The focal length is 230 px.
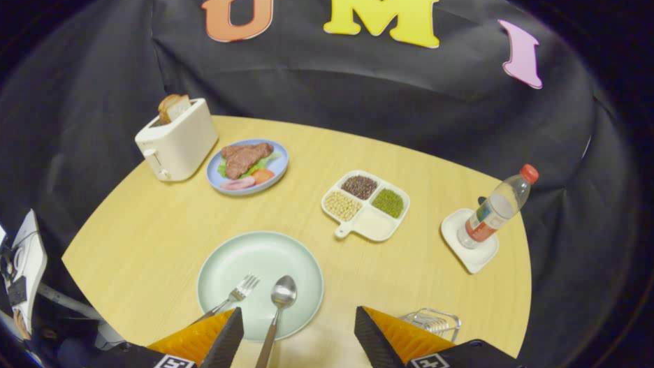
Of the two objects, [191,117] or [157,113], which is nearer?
[191,117]

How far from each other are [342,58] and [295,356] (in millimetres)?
817

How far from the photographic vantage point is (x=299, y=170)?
0.540m

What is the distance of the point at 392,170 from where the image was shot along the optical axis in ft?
1.838

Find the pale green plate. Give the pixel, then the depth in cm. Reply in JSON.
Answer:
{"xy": [270, 263], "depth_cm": 33.5}

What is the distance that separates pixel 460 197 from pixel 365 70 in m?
0.492

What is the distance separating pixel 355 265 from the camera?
35.3cm

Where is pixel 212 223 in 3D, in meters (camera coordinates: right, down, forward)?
(-0.226, 0.084, 0.396)

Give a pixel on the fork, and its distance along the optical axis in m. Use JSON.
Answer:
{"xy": [233, 296], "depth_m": 0.280}

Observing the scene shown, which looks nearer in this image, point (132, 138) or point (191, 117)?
point (191, 117)

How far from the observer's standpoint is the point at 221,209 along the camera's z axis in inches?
16.75

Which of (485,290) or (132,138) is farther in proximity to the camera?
(132,138)

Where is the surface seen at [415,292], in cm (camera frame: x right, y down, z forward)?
(15.4, 20.0, 31.4)

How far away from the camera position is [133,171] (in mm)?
511

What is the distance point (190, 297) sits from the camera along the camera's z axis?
0.270 m

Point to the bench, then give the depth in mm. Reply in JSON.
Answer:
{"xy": [144, 249], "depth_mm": 321}

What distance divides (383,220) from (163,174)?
1.653 ft

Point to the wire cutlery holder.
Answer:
(432, 320)

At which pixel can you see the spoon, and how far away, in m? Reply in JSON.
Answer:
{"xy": [274, 319], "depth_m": 0.255}

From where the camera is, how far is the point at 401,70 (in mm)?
572

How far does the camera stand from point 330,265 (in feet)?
1.150

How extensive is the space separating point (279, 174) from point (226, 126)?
39.9 cm
